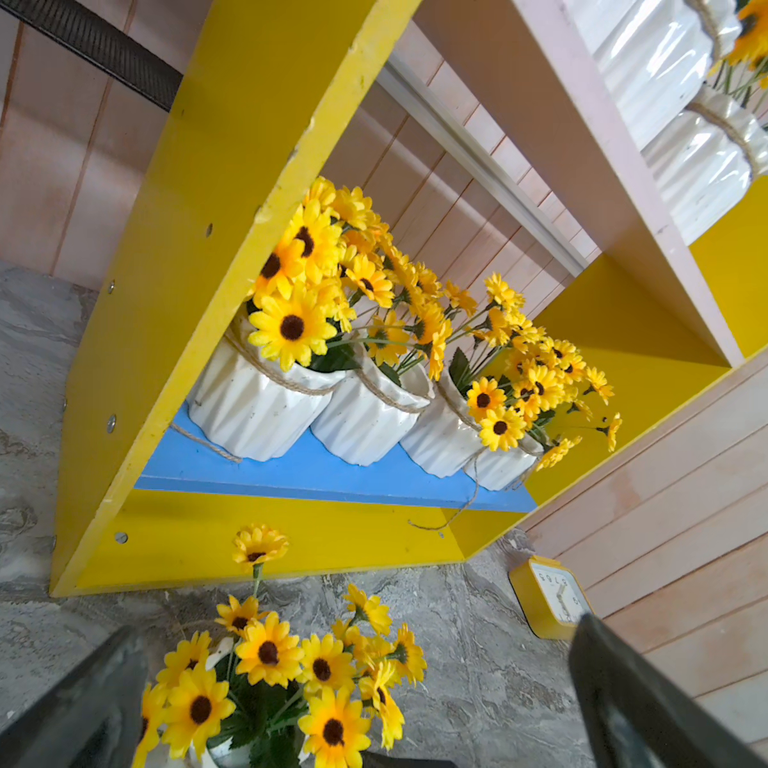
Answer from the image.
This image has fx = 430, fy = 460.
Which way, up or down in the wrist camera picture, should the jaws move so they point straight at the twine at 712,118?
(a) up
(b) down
(a) up
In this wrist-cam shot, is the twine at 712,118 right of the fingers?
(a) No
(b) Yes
(b) Yes
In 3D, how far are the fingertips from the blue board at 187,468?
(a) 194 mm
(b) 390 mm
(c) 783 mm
(a) 194 mm
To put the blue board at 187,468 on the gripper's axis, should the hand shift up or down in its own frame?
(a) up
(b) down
(b) down
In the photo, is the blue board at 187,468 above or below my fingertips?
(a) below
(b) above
(b) above
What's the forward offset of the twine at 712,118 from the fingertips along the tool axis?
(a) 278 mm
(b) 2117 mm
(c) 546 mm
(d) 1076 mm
(a) 278 mm
